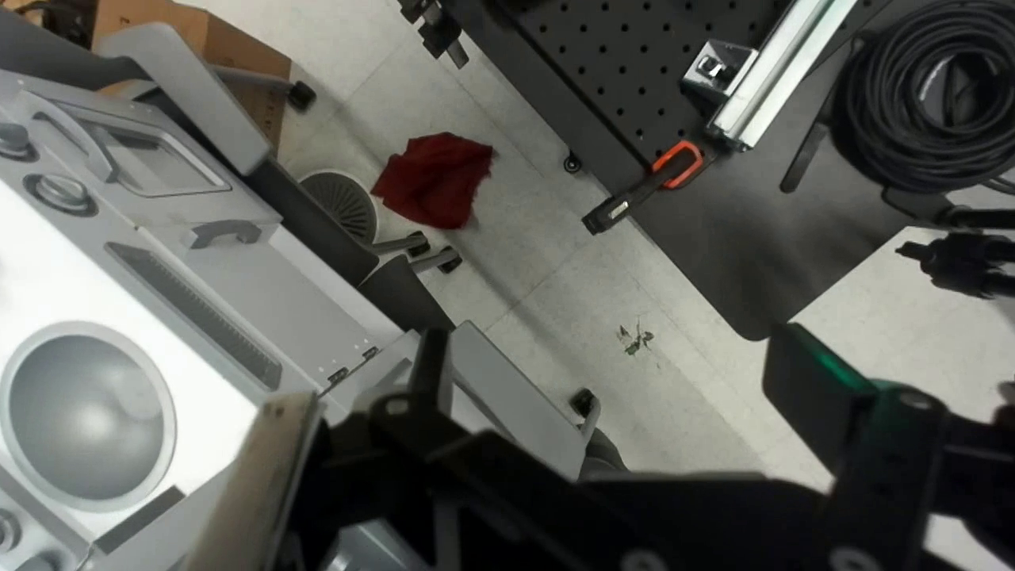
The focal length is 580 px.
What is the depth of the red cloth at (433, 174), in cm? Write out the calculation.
True size ≈ 21.6 cm
Edge pixels: (412, 221), (452, 134)
Apparent size = √((452 - 412)² + (221 - 134)²) = 96 px
Distance from the camera = focal length · true size / apparent size = 580 · 21.6 / 96 = 130.5 cm
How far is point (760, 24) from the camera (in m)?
0.50
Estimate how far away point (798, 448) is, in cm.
129.5
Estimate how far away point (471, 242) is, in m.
1.36
